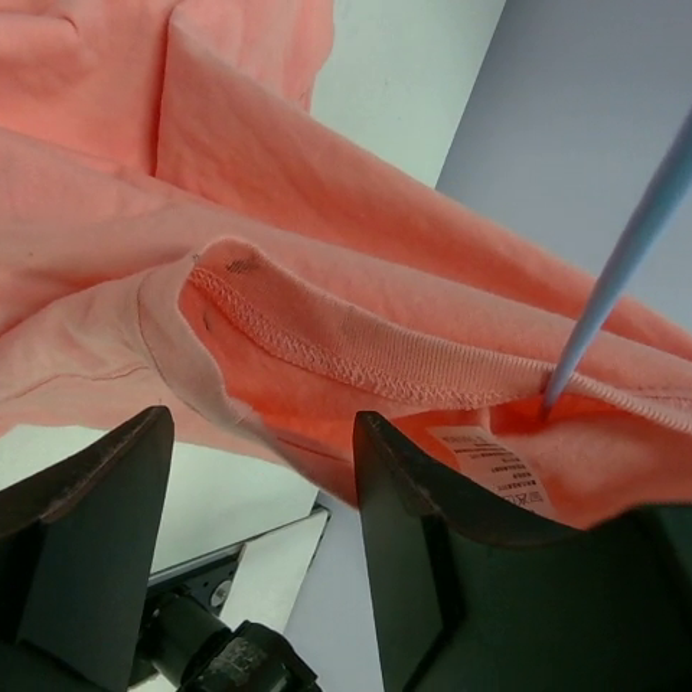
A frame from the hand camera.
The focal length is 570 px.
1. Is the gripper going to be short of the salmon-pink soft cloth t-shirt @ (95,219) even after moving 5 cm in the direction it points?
Yes
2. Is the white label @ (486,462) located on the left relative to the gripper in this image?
No
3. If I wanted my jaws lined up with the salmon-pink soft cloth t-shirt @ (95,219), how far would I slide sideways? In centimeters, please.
6.8 cm to the left
